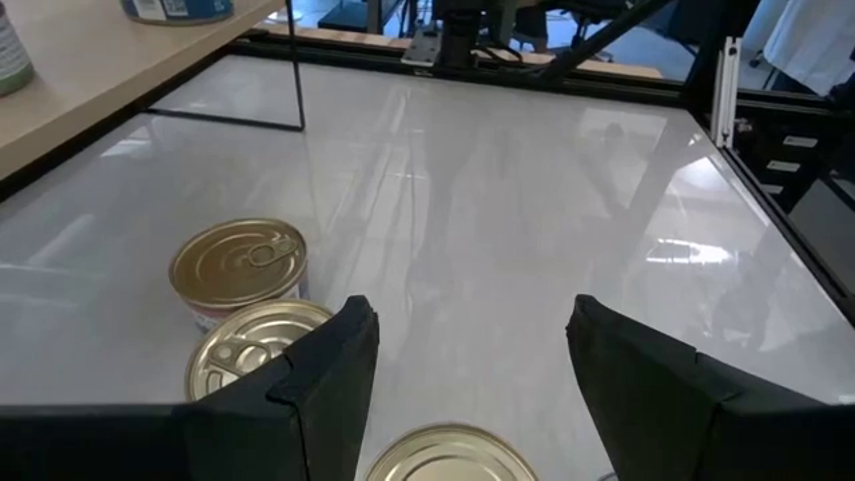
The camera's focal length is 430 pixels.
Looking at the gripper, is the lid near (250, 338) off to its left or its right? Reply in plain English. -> For the lid near (250, 338), it's left.
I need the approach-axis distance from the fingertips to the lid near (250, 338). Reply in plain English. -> About 4.5in, forward only.
